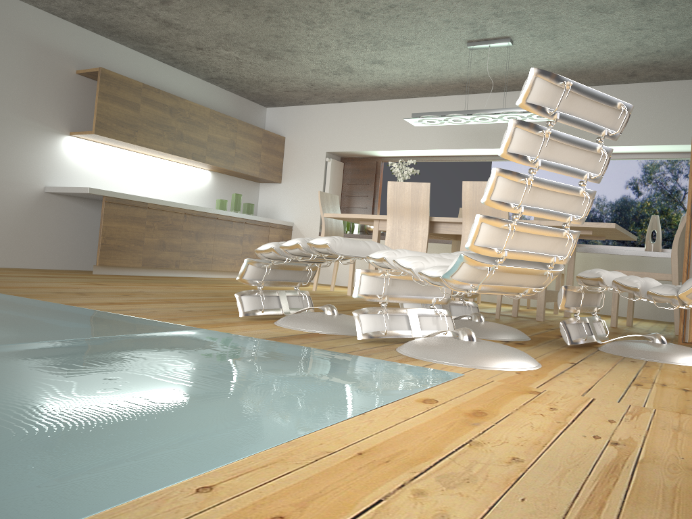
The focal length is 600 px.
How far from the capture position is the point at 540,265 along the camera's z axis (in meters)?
2.21

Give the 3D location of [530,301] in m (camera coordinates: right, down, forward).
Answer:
(2.06, 0.66, 6.66)

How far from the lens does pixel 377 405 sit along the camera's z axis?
138cm

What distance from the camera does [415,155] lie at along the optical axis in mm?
7855

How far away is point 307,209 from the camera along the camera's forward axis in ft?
27.0

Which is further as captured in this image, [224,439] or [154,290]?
[154,290]

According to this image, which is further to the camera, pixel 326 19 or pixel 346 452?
pixel 326 19

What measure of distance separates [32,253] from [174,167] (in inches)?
80.0

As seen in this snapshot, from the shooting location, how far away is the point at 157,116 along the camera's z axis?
21.2 feet

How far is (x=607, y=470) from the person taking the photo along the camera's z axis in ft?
3.46

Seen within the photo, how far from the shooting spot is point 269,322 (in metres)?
2.92

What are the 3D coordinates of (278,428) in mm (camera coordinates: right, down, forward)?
(-128, 354, 1136)

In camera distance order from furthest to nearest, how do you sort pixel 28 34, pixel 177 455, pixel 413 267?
pixel 28 34 > pixel 413 267 > pixel 177 455

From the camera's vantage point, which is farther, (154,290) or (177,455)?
(154,290)

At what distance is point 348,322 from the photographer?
276 cm

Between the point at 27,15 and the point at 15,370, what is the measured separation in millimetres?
5236

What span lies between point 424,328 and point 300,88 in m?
5.52

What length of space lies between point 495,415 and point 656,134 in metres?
5.75

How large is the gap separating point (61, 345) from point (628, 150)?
624cm

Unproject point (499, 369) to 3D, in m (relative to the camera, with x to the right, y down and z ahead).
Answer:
(0.52, 0.44, 2.05)

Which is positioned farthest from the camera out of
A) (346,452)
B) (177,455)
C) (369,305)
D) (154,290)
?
(369,305)

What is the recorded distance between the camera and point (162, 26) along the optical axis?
5.83 meters

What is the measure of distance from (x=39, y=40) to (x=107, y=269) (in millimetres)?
2247
